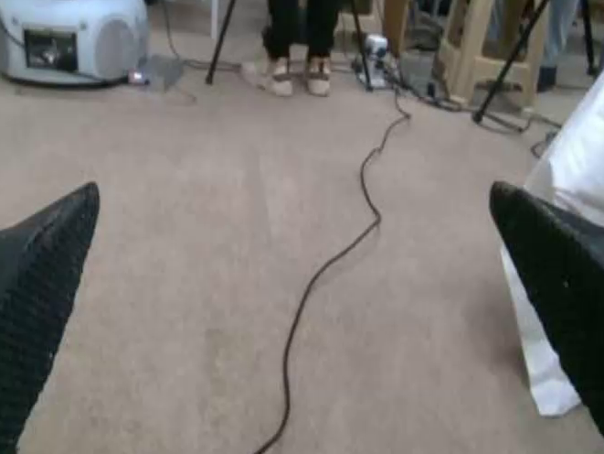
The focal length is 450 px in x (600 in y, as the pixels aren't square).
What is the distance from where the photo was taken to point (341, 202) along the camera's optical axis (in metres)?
1.190

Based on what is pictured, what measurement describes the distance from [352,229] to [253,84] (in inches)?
35.71

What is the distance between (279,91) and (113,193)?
2.915ft

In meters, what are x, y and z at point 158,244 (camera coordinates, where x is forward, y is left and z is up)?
(0.929, 0.306, -0.029)

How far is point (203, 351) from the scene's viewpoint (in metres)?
0.740

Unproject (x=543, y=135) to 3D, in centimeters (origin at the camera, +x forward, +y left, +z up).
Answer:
(183.4, -94.6, 27.5)

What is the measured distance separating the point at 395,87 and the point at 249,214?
1209mm

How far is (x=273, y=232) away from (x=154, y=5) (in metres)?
2.256

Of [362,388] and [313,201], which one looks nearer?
[362,388]

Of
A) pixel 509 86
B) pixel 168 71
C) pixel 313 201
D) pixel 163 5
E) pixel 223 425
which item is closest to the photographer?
pixel 223 425

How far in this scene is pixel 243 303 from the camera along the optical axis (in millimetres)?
845

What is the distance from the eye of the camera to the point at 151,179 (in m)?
1.127

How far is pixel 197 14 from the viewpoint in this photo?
8.811 feet

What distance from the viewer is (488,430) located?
727 millimetres

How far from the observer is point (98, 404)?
63.1cm

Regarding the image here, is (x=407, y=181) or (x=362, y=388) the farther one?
(x=407, y=181)

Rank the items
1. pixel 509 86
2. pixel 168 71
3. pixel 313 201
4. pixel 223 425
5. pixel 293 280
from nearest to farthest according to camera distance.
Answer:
1. pixel 223 425
2. pixel 293 280
3. pixel 313 201
4. pixel 168 71
5. pixel 509 86

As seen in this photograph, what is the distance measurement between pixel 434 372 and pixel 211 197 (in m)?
0.602

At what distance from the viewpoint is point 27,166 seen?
1.083 metres

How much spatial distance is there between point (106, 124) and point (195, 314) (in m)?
0.767

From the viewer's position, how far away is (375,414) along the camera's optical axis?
0.711 m

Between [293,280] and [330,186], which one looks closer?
[293,280]

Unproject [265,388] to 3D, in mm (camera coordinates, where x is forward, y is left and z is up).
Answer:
(710, 59, -190)
